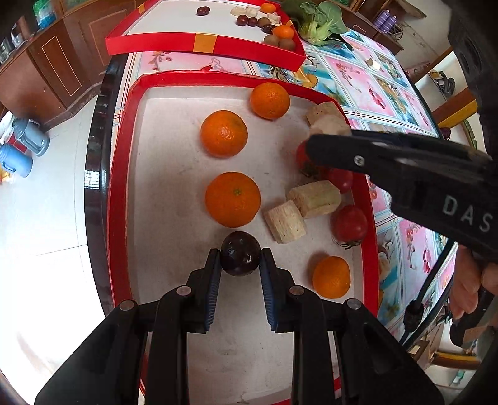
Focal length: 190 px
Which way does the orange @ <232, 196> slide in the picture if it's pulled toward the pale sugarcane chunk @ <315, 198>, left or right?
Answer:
Right.
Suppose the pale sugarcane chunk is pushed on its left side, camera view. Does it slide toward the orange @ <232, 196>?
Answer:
No.
